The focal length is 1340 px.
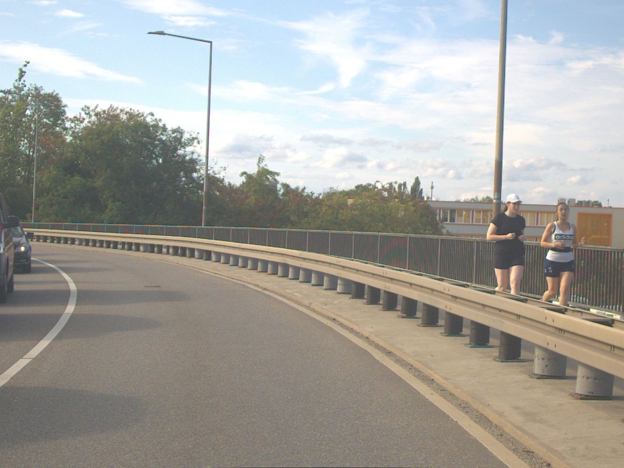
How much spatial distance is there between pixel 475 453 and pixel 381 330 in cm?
820

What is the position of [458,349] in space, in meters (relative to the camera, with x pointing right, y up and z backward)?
(1.55, -1.21, -14.12)

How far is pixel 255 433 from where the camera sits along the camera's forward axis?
9.23 m

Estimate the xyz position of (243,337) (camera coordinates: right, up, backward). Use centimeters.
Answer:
(-83, -125, -1631)

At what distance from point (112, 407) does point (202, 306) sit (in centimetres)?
1091

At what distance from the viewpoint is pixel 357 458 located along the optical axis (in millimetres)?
8369

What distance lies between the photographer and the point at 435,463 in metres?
8.28

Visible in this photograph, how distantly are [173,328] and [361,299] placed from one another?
16.8 feet

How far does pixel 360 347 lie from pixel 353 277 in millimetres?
6625

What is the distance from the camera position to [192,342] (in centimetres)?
1585

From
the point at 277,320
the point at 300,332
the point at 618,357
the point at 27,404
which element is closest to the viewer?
the point at 618,357

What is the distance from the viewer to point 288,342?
15765 mm

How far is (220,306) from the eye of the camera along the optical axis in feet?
71.3

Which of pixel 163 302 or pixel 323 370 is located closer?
pixel 323 370

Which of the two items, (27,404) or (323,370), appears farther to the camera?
(323,370)

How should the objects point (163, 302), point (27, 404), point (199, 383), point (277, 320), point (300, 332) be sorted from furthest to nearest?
1. point (163, 302)
2. point (277, 320)
3. point (300, 332)
4. point (199, 383)
5. point (27, 404)

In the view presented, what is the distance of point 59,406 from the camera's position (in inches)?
420

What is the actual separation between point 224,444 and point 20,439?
1430 millimetres

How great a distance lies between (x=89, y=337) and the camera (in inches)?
647

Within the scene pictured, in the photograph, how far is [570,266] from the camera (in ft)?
57.5

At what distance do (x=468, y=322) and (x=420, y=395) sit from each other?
421 cm

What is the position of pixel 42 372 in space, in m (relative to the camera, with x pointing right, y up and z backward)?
(-2.59, -1.32, -12.84)

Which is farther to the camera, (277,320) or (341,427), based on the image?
(277,320)
